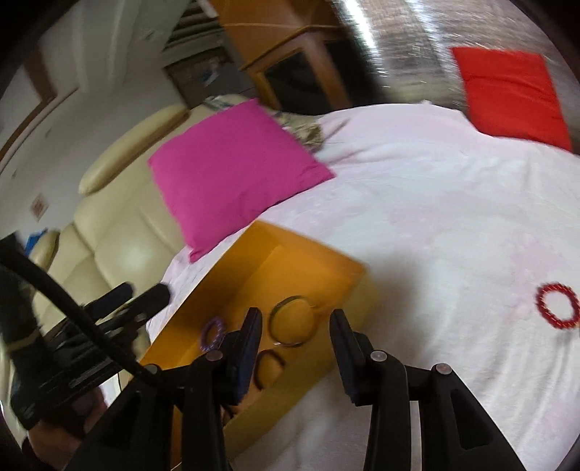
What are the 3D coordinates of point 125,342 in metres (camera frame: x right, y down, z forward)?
(-0.089, 0.046, 0.086)

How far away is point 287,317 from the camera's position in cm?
24.9

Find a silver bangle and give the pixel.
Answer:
[294, 321]

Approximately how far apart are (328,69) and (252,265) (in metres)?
0.785

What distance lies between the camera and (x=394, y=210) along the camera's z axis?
299 mm

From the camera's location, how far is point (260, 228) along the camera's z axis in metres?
0.324

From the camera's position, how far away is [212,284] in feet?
1.006

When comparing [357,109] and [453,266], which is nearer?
[453,266]

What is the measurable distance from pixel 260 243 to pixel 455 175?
0.353 meters

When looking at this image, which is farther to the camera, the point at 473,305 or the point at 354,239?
the point at 354,239

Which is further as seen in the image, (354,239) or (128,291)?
(354,239)

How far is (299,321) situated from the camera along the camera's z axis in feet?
0.777

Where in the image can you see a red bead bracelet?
(557, 306)

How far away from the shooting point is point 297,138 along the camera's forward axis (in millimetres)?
530

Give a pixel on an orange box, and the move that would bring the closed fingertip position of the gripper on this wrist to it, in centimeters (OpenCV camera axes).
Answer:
(319, 275), offset (3.1, -1.2, 13.8)

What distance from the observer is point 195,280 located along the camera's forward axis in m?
0.430

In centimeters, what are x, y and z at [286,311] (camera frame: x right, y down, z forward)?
(-0.8, 6.5, 25.5)

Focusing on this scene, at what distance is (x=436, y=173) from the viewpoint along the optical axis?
31.9 centimetres

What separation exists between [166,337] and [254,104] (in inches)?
25.16

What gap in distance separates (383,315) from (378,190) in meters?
0.237
